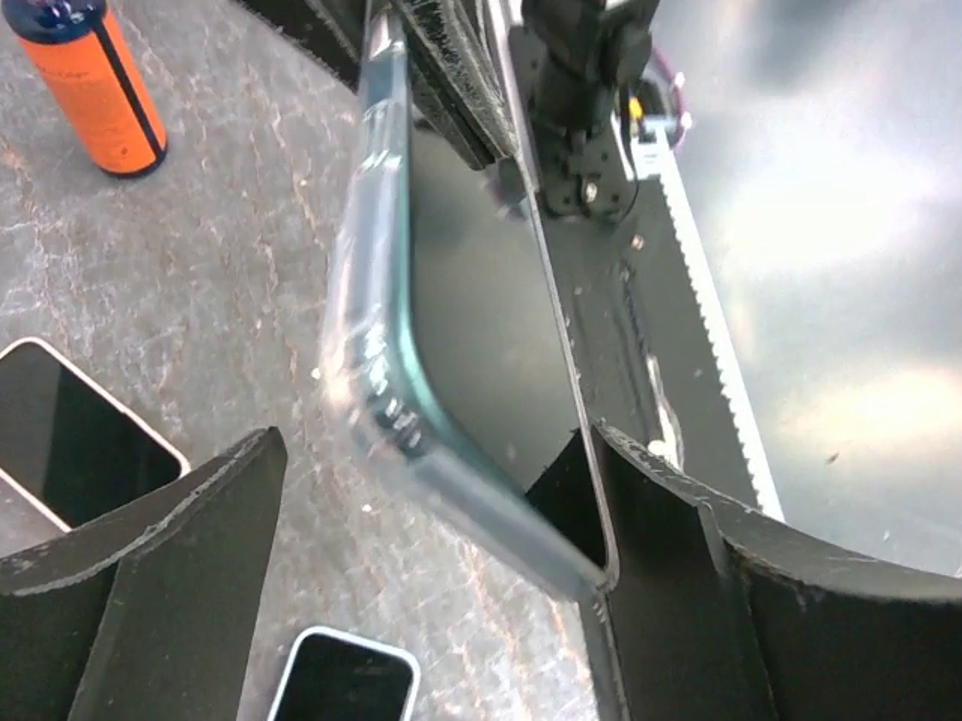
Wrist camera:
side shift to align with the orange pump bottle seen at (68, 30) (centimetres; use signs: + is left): +21.5
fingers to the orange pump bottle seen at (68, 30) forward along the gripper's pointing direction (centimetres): 30.7
